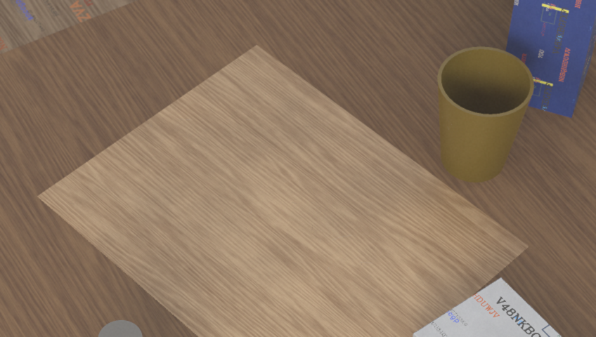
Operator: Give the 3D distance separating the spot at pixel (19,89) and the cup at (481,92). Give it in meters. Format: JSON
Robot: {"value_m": 0.41}
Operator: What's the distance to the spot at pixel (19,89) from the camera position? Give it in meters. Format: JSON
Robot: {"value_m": 1.47}
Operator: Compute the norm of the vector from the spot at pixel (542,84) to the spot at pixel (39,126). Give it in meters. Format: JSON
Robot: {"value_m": 0.45}
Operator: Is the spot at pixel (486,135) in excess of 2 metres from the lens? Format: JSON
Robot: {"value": false}
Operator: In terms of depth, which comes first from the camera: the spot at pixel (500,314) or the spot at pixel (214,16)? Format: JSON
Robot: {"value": "spot at pixel (500,314)"}
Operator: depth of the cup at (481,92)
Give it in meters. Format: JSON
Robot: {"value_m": 1.42}
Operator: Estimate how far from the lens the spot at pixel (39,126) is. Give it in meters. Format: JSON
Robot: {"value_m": 1.44}
